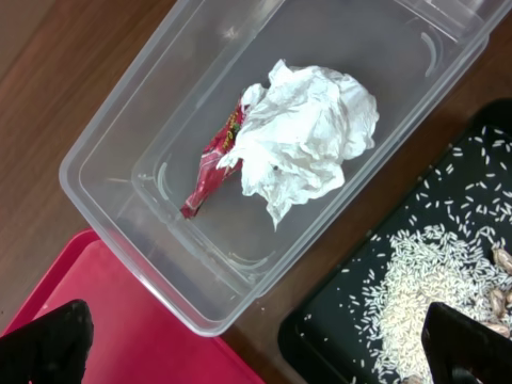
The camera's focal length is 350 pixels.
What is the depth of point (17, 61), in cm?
43.1
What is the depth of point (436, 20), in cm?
30.4
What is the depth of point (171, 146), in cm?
36.1
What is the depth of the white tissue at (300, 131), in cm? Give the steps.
Real span ≈ 13.1 cm
Edges: (242, 185), (355, 80)
Span in pixels = √((355 - 242)² + (185 - 80)²) = 154 px
Depth = focal length × real span / span in pixels = 350 × 13.1 / 154 = 29.8 cm
